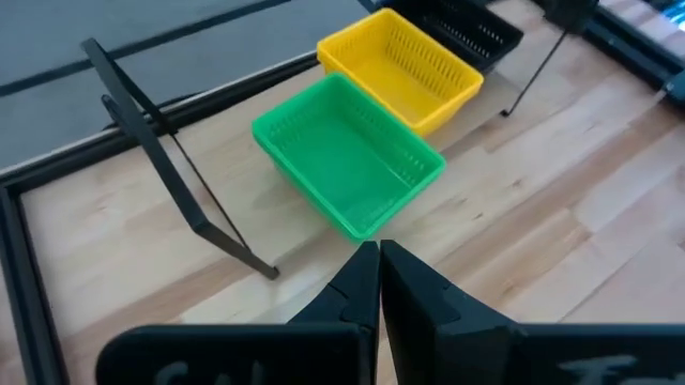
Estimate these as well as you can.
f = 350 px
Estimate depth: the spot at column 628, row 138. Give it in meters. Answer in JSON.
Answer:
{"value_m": 0.497}
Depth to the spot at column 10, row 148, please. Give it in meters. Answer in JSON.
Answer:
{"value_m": 1.443}
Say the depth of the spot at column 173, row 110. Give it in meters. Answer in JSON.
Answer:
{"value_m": 0.452}
